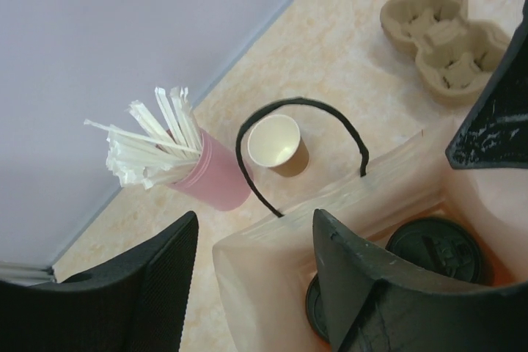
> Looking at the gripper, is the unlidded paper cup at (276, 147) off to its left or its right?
Right.
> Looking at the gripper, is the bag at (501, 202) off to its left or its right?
Right.
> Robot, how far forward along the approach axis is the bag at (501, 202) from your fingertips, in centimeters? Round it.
About 4 centimeters.
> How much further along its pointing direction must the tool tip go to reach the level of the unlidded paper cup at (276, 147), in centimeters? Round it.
About 28 centimeters.
